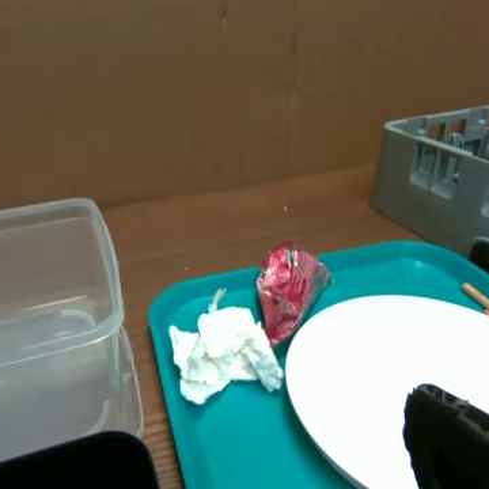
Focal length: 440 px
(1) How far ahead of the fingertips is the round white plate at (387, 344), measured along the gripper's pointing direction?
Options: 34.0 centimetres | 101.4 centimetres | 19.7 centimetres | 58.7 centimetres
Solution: 19.7 centimetres
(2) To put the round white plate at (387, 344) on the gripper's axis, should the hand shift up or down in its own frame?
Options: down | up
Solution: down
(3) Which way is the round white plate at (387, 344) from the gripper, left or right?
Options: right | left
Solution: right
